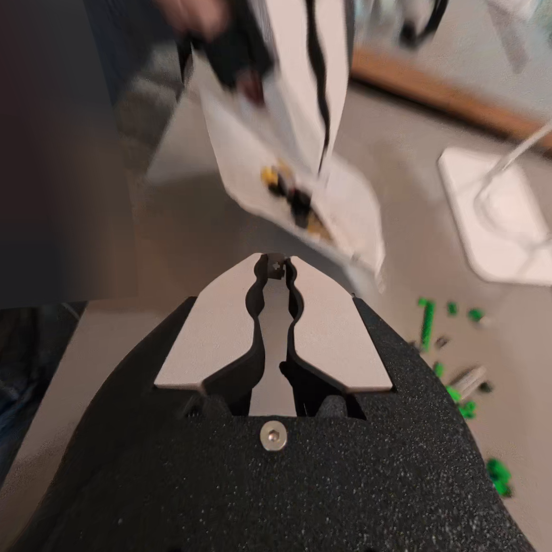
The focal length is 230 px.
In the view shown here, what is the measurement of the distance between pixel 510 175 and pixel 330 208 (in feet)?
1.550

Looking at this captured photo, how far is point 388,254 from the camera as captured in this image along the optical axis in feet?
0.978

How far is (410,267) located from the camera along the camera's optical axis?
0.299m

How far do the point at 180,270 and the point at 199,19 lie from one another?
0.180m

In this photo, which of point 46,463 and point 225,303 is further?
point 46,463

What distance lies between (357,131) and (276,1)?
11.95 inches

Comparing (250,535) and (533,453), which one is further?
(533,453)

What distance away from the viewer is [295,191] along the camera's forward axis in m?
0.226

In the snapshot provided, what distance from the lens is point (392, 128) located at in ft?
1.259

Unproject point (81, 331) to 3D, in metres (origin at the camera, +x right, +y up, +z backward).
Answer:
(-0.166, -0.047, -0.198)

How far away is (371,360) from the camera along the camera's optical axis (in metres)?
0.070

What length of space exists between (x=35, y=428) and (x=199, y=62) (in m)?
0.445

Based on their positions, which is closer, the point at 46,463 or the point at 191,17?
the point at 191,17

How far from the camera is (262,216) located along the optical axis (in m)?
0.275

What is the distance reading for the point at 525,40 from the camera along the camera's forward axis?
1.706 ft

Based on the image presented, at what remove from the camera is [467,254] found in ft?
1.066

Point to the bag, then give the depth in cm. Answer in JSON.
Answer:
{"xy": [343, 203], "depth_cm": 14.4}

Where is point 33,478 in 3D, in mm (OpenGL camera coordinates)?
(-170, -142, -162)
